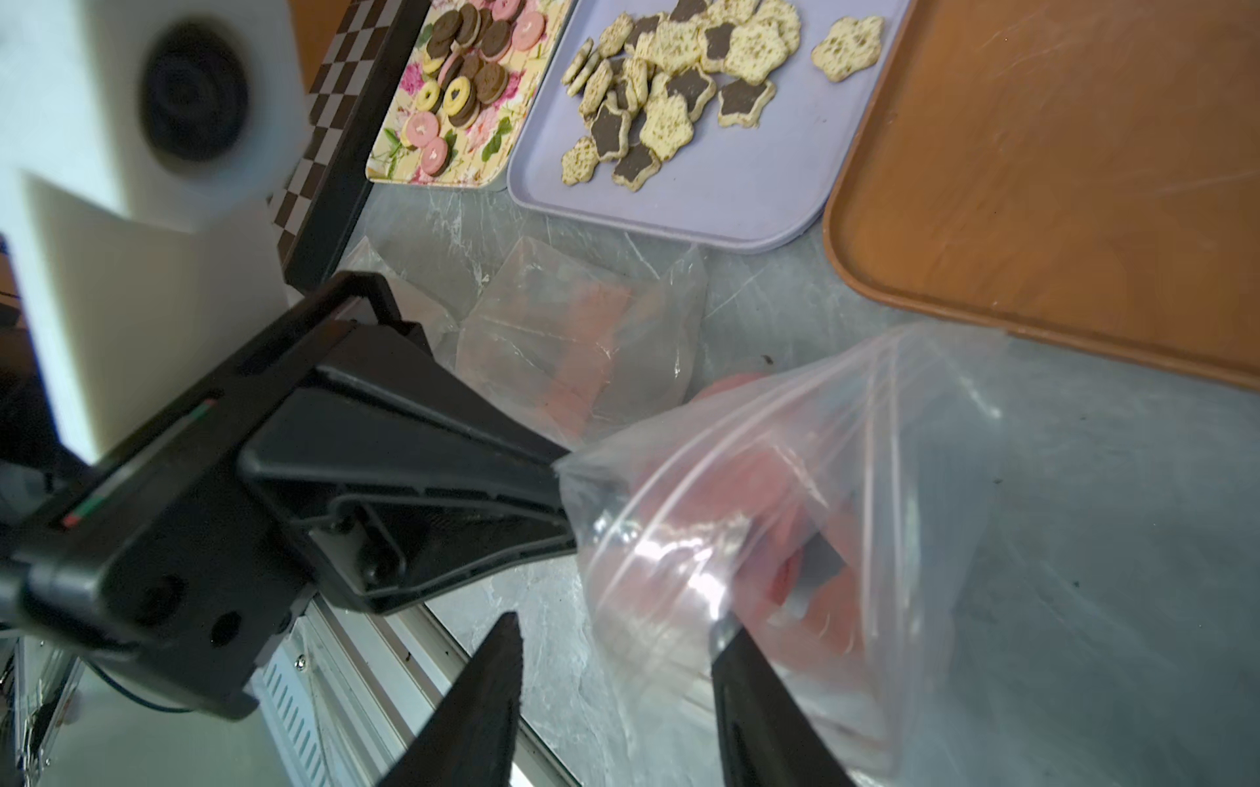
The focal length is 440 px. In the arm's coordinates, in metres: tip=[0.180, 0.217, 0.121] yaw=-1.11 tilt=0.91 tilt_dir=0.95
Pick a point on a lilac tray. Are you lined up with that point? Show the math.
Lilac tray: at (741, 189)
Where the gripper would land if lowered vertically: (754, 589)
Offset right in the image ≈ 0.010 m, ignoring height (the point only appears left of the landing spot because of the viewpoint)
Offset up in the image ≈ 0.178 m
Image right, in the arm's axes = (cos(yaw), sin(yaw)) = (cos(-1.11), sin(-1.11)) = (0.445, -0.896)
Image up, in the arm's axes = (-sin(yaw), cos(yaw)) = (0.896, 0.445)
Move = offset right × image right + offset up × image up = 0.010 × (0.445, -0.896) + 0.178 × (0.896, 0.445) = (0.164, 0.070) m
Target = tip + move = (0.180, 0.217) + (0.164, 0.070) = (0.344, 0.287) m
Length of the move = √(0.164² + 0.070²) = 0.178 m
Lined up (within 0.02 m)? 0.178 ≥ 0.02, so no
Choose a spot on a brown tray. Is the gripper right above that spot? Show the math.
Brown tray: at (1043, 203)
Where the gripper would land if lowered vertically: (754, 589)
Offset right in the image ≈ 0.116 m
Offset up in the image ≈ 0.129 m
Image right, in the arm's axes = (cos(yaw), sin(yaw)) = (cos(-1.11), sin(-1.11)) = (0.445, -0.896)
Image up, in the arm's axes = (-sin(yaw), cos(yaw)) = (0.896, 0.445)
Move = offset right × image right + offset up × image up = 0.116 × (0.445, -0.896) + 0.129 × (0.896, 0.445) = (0.167, -0.047) m
Target = tip + move = (0.180, 0.217) + (0.167, -0.047) = (0.347, 0.170) m
Length of the move = √(0.167² + (-0.047)²) = 0.173 m
Lined up (within 0.02 m)? 0.173 ≥ 0.02, so no
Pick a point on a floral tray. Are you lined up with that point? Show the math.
Floral tray: at (483, 143)
Where the gripper would land if lowered vertically: (754, 589)
Offset right in the image ≈ -0.188 m
Offset up in the image ≈ 0.300 m
Image right, in the arm's axes = (cos(yaw), sin(yaw)) = (cos(-1.11), sin(-1.11)) = (0.445, -0.896)
Image up, in the arm's axes = (-sin(yaw), cos(yaw)) = (0.896, 0.445)
Move = offset right × image right + offset up × image up = -0.188 × (0.445, -0.896) + 0.300 × (0.896, 0.445) = (0.185, 0.302) m
Target = tip + move = (0.180, 0.217) + (0.185, 0.302) = (0.365, 0.519) m
Length of the move = √(0.185² + 0.302²) = 0.354 m
Lined up (within 0.02 m)? 0.354 ≥ 0.02, so no
